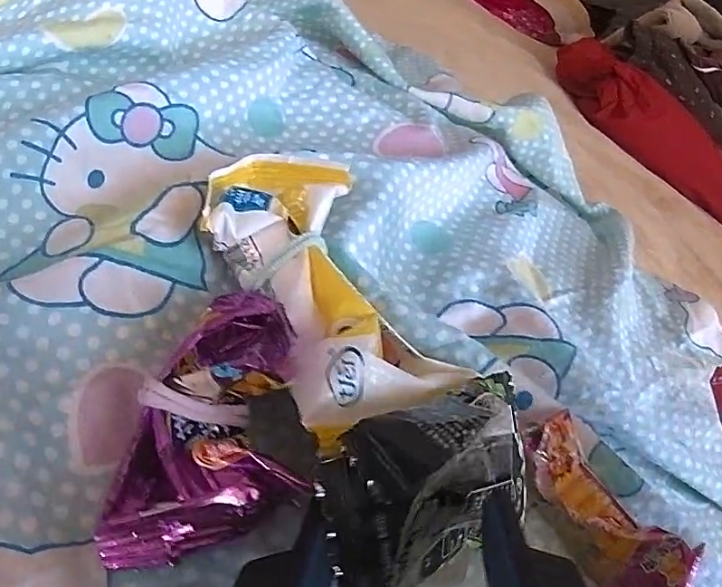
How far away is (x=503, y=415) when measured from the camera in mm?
127

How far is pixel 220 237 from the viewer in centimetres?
15.8

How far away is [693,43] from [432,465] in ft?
2.85

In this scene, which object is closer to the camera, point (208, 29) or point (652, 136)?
point (208, 29)

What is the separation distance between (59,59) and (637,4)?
1.37 meters

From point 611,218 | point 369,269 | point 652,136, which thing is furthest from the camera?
point 652,136

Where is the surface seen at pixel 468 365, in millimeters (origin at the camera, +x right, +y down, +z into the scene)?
(35, 23, 177)

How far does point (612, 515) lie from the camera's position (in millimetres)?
156

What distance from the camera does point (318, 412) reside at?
12.3 cm

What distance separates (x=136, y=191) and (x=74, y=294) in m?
0.06

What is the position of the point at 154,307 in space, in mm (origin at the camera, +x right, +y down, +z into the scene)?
(-59, 3, 151)

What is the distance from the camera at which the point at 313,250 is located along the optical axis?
0.16 meters

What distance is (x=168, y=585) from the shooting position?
0.10m

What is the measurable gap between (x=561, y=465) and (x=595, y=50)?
0.73 m

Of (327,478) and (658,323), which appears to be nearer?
(327,478)

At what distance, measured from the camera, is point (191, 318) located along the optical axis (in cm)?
15.7

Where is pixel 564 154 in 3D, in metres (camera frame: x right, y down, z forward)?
(0.134, -0.098, 0.353)

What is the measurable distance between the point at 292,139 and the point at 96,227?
112mm

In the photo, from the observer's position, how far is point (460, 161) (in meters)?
0.25

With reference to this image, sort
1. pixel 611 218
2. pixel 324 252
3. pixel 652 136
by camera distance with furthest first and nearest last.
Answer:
pixel 652 136 → pixel 611 218 → pixel 324 252

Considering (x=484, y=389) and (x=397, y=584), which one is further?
(x=484, y=389)

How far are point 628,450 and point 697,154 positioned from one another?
1.882 feet

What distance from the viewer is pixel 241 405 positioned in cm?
12.6
